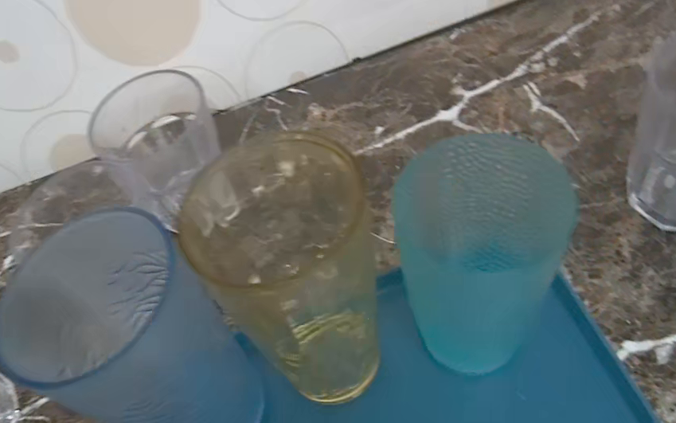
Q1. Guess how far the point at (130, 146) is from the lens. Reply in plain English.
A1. It's 40.9 centimetres away.

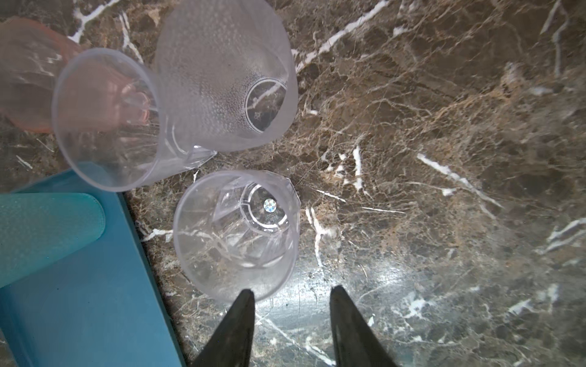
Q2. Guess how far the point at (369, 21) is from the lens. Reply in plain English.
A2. It's 17.9 centimetres away.

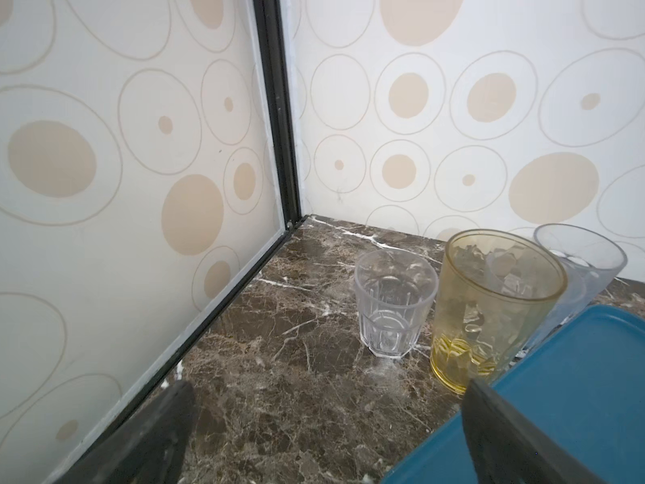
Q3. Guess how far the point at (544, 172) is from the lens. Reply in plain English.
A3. It's 39.2 centimetres away.

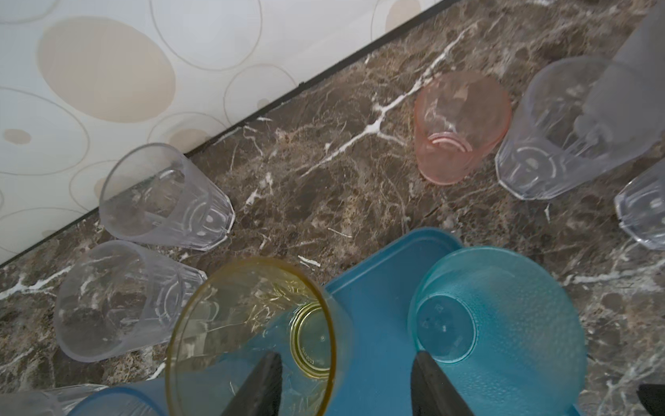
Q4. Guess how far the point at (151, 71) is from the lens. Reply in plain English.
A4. It's 29.7 centimetres away.

